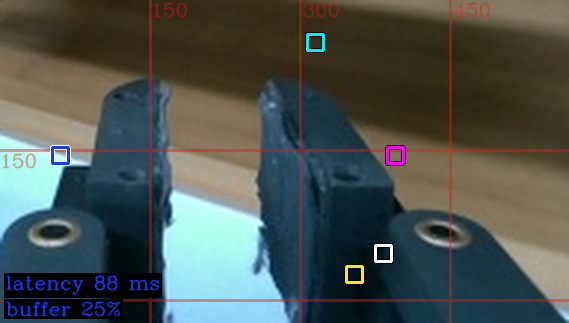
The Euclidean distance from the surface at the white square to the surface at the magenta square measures 24.9 centimetres.
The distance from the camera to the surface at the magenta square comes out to 32.3 centimetres.
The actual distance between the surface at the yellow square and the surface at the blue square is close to 30.3 centimetres.
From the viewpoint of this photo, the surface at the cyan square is 37.9 centimetres away.
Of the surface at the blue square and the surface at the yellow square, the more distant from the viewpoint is the surface at the blue square.
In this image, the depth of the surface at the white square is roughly 7.7 centimetres.
